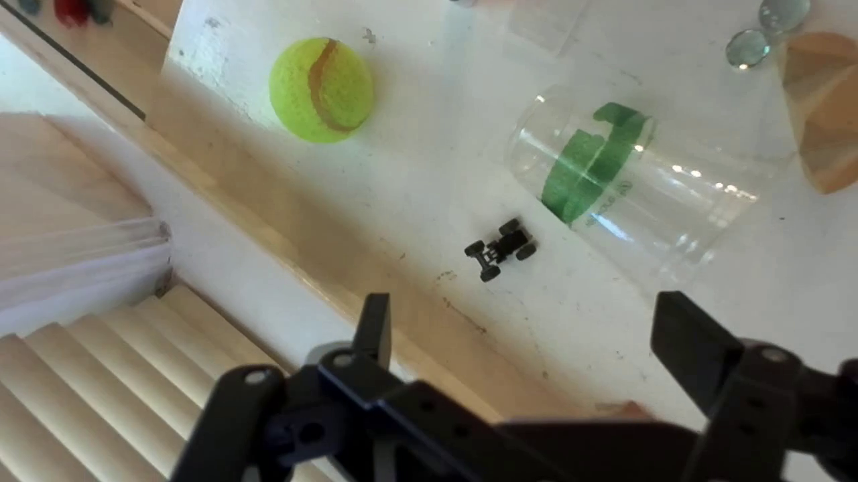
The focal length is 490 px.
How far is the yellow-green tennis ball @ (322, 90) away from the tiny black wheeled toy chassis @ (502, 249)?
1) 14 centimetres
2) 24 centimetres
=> 1
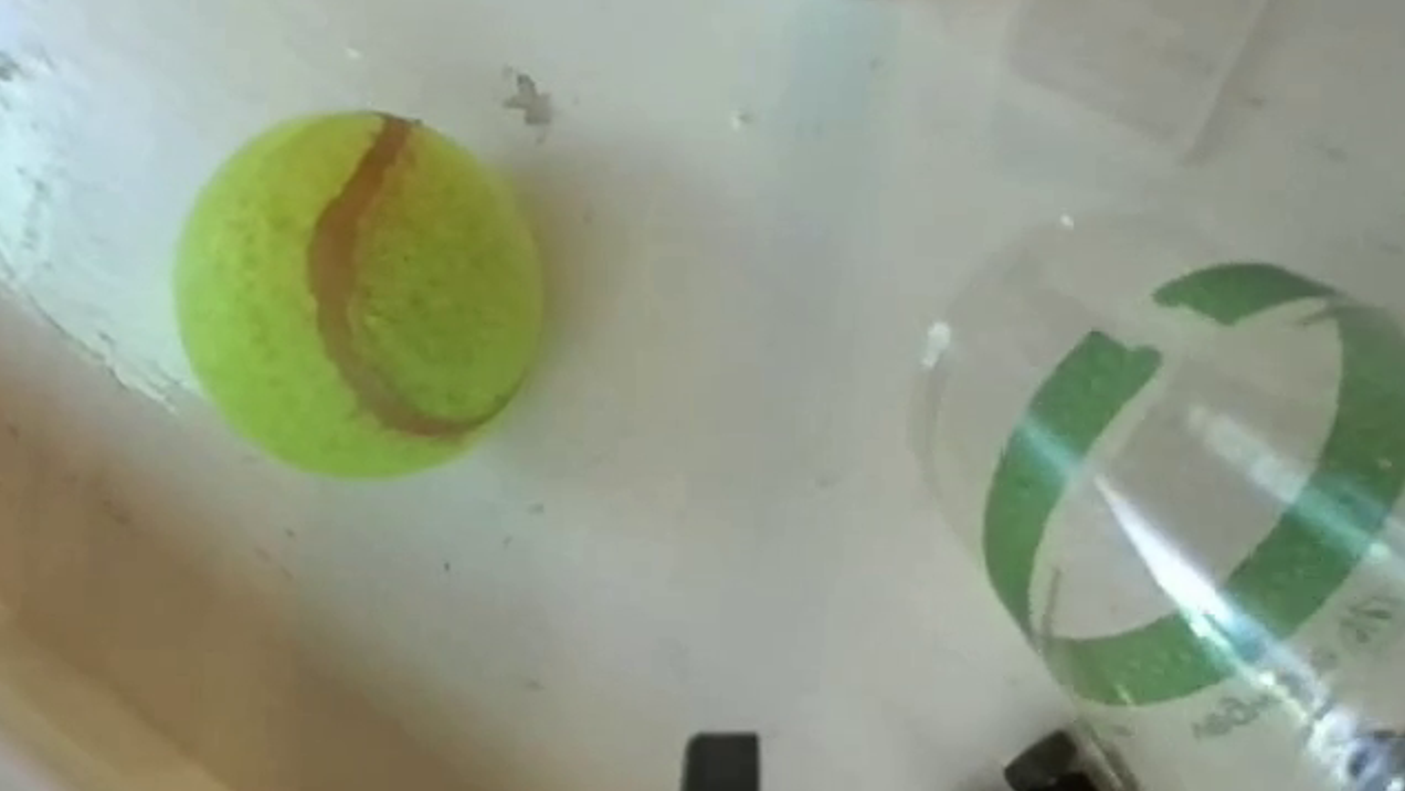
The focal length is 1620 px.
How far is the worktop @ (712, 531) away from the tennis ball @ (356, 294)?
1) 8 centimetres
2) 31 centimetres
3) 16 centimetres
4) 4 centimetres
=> 1
